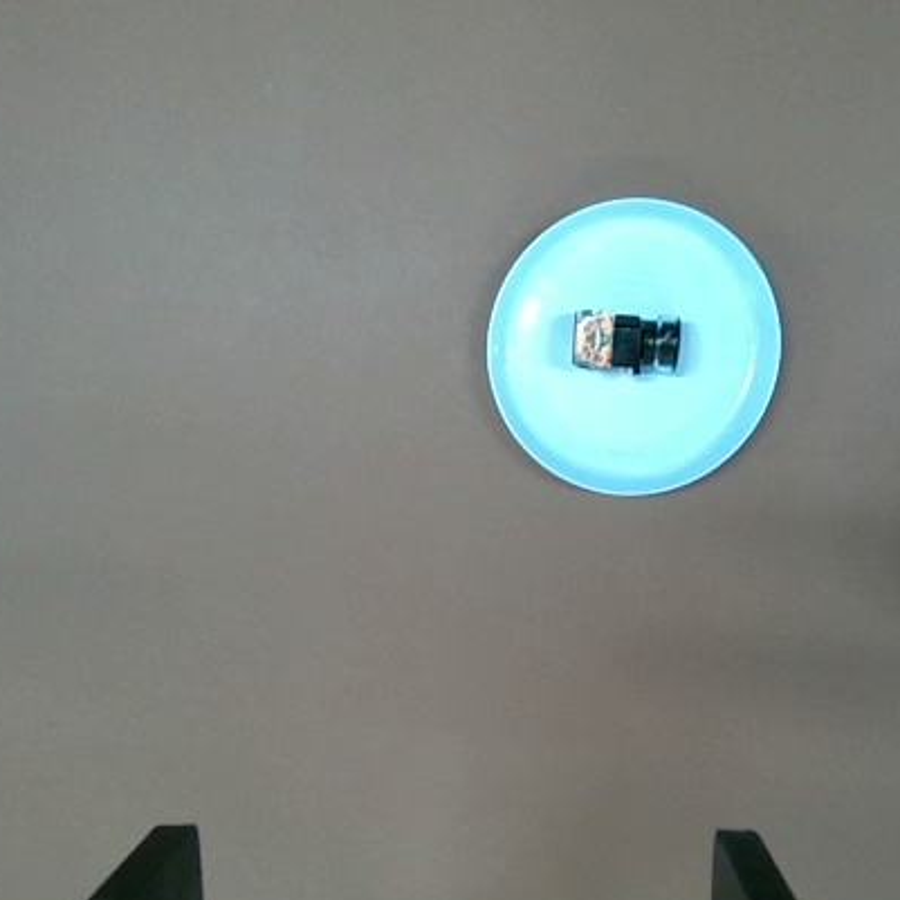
The true width of the blue plate is 18.5 centimetres.
The distance from the camera to the blue plate is 57.4 centimetres.
